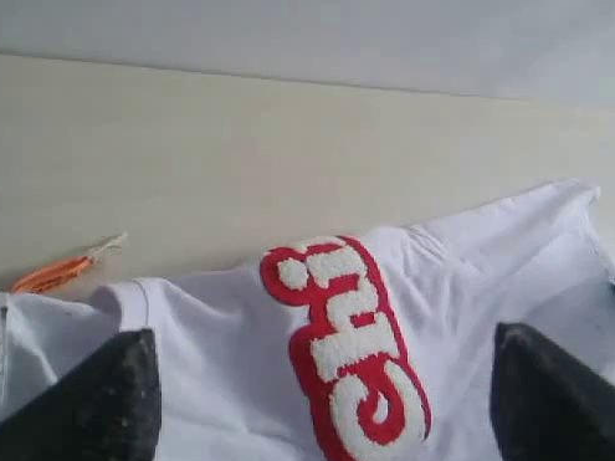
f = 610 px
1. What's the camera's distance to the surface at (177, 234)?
~38.6 cm
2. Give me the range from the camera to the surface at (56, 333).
~31.6 cm
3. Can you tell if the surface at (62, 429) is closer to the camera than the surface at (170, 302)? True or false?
true
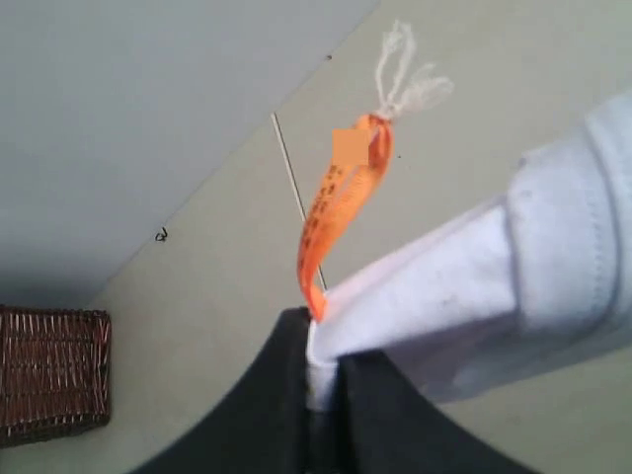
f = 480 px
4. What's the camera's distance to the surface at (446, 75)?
~52.5 cm
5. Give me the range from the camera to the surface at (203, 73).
~64.1 cm
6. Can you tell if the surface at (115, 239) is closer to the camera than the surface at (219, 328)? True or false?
false
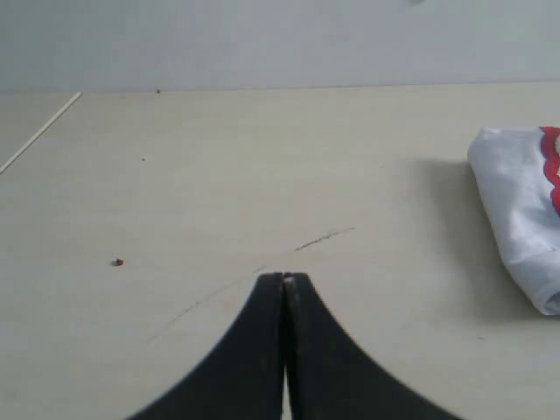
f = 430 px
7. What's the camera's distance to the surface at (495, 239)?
~37.1 cm
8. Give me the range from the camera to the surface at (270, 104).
~61.8 cm
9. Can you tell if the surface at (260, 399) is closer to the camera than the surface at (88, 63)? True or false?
true
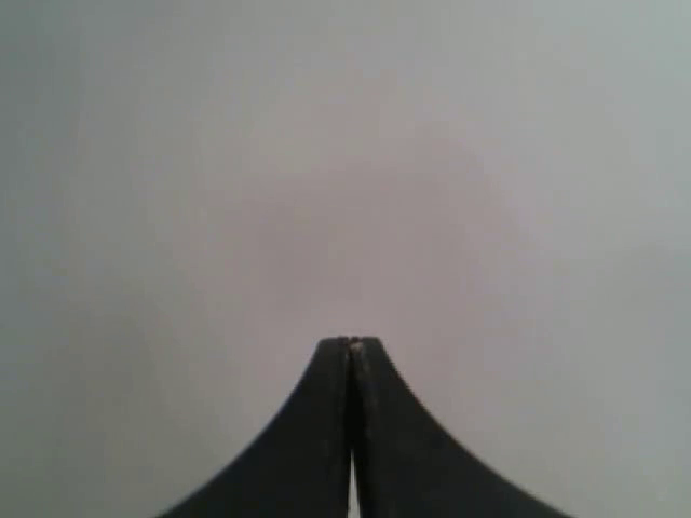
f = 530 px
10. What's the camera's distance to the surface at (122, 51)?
~48.7 cm
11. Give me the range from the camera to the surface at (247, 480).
~6.7 cm
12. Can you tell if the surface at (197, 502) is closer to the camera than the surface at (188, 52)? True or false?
true
